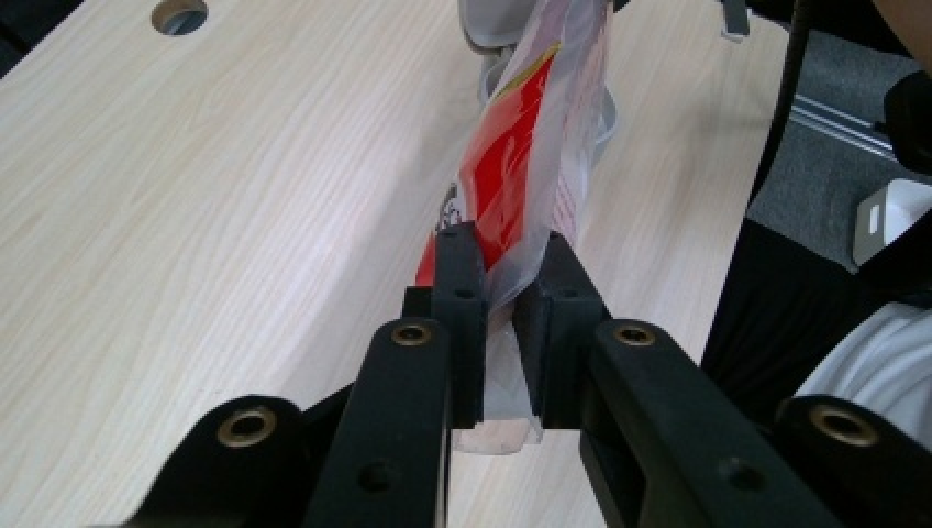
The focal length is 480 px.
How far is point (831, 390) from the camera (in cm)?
37.4
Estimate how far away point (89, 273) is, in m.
0.339
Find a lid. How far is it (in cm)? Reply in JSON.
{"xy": [486, 31], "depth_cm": 28.0}
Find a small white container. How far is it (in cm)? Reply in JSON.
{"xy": [897, 203], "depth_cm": 102.7}
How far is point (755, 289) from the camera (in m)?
0.439
